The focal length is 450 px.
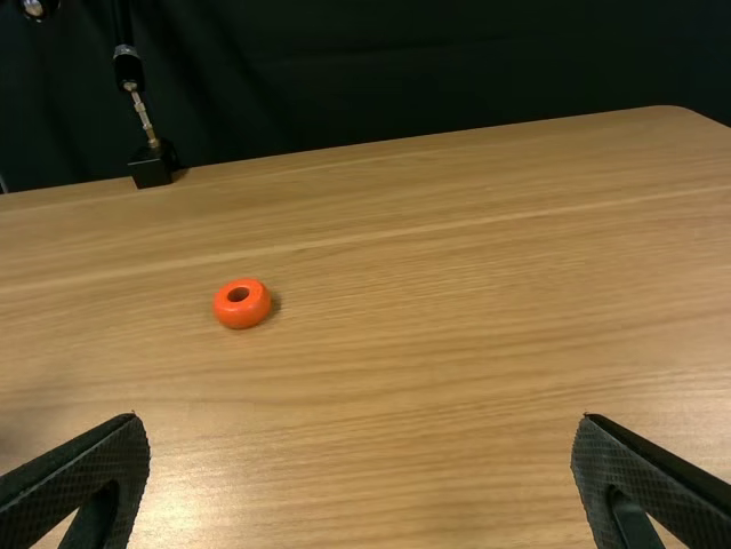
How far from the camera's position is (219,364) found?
0.31 meters

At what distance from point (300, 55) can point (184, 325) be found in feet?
1.51

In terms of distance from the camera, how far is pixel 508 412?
25.2 cm

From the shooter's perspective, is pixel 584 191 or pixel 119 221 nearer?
pixel 584 191

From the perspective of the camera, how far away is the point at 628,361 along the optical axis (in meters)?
0.27

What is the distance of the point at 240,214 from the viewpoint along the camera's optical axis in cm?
47.8

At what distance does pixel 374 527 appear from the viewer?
0.21 meters

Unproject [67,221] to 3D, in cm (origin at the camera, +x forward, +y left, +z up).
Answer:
(51.4, 34.0, 6.5)

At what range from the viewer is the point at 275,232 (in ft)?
1.44

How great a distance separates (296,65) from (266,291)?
17.27 inches

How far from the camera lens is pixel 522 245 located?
377 millimetres

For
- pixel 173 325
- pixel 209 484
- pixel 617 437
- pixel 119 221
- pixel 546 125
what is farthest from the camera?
pixel 546 125

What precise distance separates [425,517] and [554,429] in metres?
0.09

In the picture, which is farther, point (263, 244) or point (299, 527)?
point (263, 244)

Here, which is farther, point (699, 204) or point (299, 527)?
point (699, 204)

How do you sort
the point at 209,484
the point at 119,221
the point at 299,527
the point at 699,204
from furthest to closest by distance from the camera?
the point at 119,221, the point at 699,204, the point at 209,484, the point at 299,527

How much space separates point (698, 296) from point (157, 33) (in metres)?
0.70

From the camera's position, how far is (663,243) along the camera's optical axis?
0.36 meters

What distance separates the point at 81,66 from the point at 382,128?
43.7 cm

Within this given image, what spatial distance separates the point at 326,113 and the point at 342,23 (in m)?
0.13

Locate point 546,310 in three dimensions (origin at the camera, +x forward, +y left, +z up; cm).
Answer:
(31.3, -13.3, -2.4)

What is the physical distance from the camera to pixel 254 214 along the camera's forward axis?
18.69 inches

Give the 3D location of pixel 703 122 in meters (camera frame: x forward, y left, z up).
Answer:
(0.533, -0.419, 0.187)
